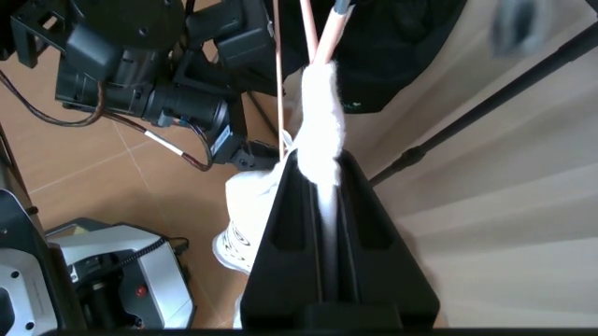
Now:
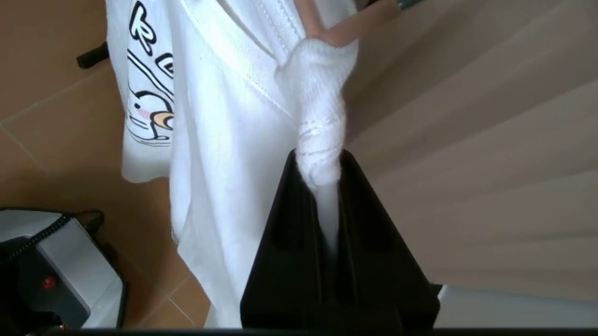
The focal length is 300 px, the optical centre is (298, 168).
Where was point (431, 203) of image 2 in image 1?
[491, 295]
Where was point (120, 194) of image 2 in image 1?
[201, 223]
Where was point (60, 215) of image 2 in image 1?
[159, 237]
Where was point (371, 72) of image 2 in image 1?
[443, 159]
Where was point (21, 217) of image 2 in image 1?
[133, 233]
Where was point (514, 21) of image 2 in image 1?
[592, 152]
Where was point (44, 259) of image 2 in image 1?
[141, 271]
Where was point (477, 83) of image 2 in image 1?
[551, 196]
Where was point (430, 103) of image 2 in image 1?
[499, 200]
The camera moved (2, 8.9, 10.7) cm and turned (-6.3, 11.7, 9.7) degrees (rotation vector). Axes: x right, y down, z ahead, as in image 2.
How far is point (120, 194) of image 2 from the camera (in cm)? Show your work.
Match in image 1: (201, 223)
Lens distortion: small
Corrected for the turn = (201, 223) rotated by (6.3, -11.7, -9.7) degrees = (139, 215)
Shift in y = 215 - 194 = 21 px
Pixels from centre = 215 - 168 = 47 px
Depth = (focal length · move down - pixels from centre · move ahead) / shift = (300 · 8.9 - 47 · 10.7) / 21 = (2670 - 502.9) / 21 = 2167.1 / 21 = 103.2 cm
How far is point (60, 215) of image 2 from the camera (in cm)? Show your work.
Match in image 1: (159, 237)
Lens distortion: too large to triangulate
Depth by eye ≈ 75.1 cm
